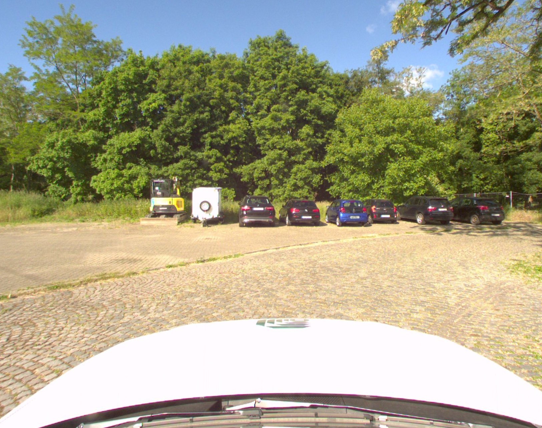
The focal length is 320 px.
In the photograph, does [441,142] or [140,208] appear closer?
[140,208]

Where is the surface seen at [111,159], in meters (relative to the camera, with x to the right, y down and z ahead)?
(-13.34, -4.52, 27.32)

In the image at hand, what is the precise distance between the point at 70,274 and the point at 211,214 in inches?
435

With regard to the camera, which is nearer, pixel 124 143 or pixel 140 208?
pixel 140 208

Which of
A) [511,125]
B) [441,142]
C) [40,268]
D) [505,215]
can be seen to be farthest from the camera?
[511,125]

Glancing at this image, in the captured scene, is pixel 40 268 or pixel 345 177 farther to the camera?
pixel 345 177

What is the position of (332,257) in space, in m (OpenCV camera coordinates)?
(1.56, 1.08, 8.26)

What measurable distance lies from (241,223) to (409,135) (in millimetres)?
15750

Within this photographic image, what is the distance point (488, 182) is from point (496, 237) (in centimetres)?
3303

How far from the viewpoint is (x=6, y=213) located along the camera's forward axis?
18801 mm

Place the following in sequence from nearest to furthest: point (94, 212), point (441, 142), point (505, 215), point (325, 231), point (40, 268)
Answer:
point (40, 268) < point (325, 231) < point (505, 215) < point (94, 212) < point (441, 142)

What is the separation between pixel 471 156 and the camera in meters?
39.8

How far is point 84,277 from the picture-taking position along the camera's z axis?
6.40m

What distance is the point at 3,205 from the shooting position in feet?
64.3

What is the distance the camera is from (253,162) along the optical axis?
3409cm

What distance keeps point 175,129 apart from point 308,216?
52.9 feet

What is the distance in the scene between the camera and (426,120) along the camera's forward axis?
2349 cm

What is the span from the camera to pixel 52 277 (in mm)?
6575

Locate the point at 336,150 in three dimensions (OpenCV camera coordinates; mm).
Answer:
(5808, -5549, 28155)

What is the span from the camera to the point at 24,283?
20.3 feet

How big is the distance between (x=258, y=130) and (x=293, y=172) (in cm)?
497

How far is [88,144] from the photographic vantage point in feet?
90.7

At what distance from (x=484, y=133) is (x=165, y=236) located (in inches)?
1638
